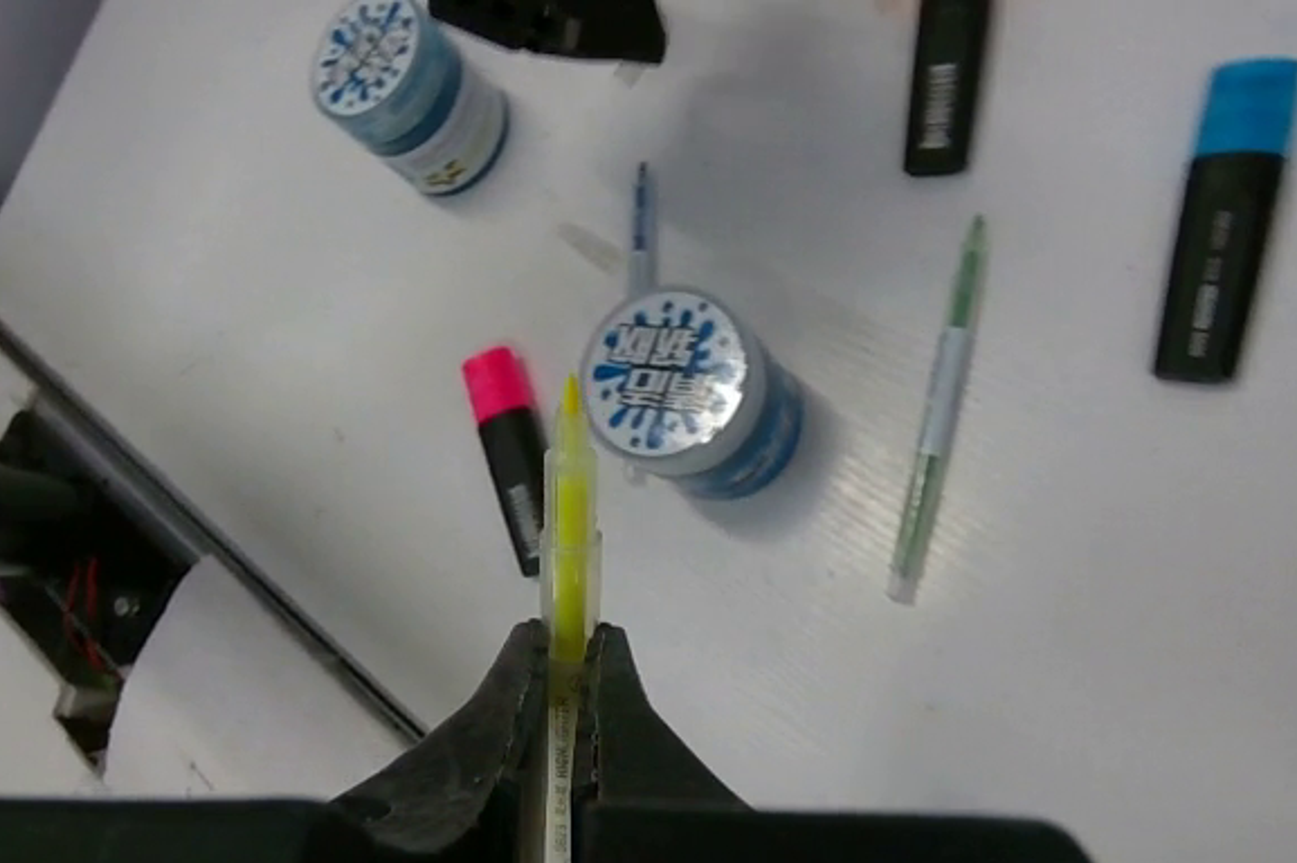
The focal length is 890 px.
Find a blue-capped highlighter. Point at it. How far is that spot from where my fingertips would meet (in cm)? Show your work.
Where the fingertips would meet: at (571, 646), depth ≈ 14.9 cm
Blue-capped highlighter: at (1244, 144), depth ≈ 27.9 cm
Forward = object depth − fingertip depth = 27.9 − 14.9 = 13.0 cm
Right of the fingertips ≈ 21.0 cm
Down from the fingertips ≈ -14.3 cm
Straight-line distance = √(forward² + right² + down²) = √(13.0² + 21.0² + (-14.3)²) = 28.5 cm
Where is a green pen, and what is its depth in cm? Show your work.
Location: (954, 349)
Edge pixels: (902, 600), (982, 220)
Size in pixels = √((982 − 902)² + (600 − 220)²) = 388 px
True size ≈ 14.5 cm
Depth = focal length × true size / size in pixels = 890 × 14.5 / 388 = 33.3 cm
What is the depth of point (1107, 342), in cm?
30.3
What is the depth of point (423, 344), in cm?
43.6
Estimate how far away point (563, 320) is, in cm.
40.2
